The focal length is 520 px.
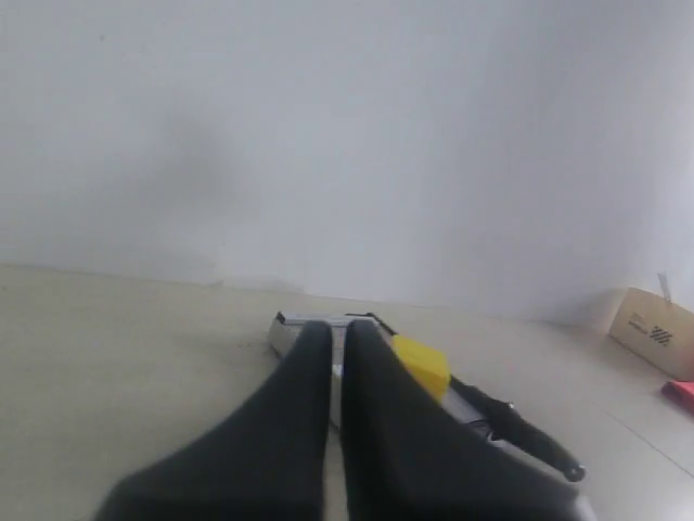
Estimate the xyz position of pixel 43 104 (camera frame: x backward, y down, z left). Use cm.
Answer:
(-55.3, -13.9, 31.0)

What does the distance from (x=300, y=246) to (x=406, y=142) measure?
0.763 ft

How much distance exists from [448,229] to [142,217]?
542mm

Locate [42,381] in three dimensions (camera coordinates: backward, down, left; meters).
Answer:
(-0.459, 0.125, 0.258)

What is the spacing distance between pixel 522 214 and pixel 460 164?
230 millimetres

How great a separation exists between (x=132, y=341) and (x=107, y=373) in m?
0.07

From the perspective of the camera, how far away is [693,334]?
1265 mm

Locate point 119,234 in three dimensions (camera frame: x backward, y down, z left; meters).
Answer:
(-0.654, -0.003, 0.273)

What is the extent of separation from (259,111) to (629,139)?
0.85m

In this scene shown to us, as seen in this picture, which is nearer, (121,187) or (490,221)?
(121,187)

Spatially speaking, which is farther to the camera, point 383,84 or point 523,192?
point 523,192

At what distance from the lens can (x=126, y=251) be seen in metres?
0.67

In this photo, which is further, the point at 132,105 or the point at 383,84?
the point at 383,84

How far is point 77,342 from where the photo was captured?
527 millimetres

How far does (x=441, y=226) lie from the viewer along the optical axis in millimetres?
950

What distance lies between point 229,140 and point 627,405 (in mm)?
820

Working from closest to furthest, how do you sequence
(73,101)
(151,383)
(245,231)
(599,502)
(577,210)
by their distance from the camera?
1. (151,383)
2. (73,101)
3. (599,502)
4. (245,231)
5. (577,210)

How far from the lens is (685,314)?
1.29m

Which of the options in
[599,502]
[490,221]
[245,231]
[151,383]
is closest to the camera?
[151,383]

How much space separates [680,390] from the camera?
111.0cm

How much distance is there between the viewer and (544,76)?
91.5 centimetres

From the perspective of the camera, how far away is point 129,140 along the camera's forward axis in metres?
0.61

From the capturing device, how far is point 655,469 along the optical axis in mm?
740
